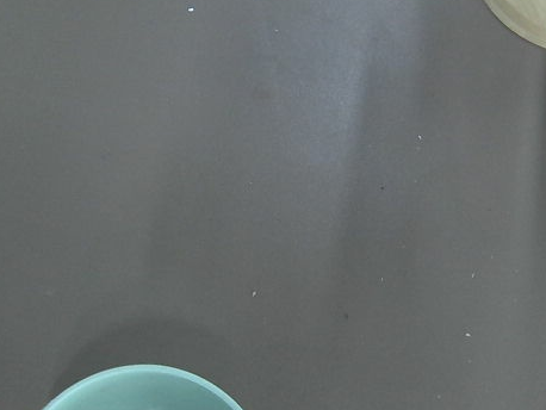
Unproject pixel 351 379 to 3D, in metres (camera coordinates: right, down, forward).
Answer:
(0.047, 0.105, 0.328)

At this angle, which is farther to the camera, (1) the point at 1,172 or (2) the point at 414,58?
(2) the point at 414,58

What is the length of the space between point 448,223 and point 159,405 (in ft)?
0.686

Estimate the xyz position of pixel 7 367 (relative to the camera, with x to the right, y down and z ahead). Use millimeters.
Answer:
(-160, 98, 328)

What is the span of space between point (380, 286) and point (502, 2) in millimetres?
218

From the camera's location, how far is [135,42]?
0.386 metres

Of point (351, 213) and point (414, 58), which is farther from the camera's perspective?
point (414, 58)

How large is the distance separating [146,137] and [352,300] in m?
0.172

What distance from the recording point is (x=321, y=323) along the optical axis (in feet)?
1.104

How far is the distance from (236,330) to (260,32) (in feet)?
0.671

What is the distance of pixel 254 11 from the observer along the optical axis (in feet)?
1.290

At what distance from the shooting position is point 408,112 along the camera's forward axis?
0.374 metres

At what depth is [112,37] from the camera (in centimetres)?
38.7

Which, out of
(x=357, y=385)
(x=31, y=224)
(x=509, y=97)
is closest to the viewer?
(x=357, y=385)

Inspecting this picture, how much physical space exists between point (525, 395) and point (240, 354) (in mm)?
173

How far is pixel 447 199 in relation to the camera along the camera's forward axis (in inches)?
14.08

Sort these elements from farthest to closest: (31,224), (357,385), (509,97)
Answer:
1. (509,97)
2. (31,224)
3. (357,385)

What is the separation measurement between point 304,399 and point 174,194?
15.2 cm

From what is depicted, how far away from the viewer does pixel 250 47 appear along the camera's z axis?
0.386 meters

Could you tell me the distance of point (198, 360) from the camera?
331 mm

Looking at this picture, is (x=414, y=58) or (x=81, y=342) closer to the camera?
(x=81, y=342)

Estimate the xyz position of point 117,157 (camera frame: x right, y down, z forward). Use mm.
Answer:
(-102, -31, 364)

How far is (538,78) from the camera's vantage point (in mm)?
381
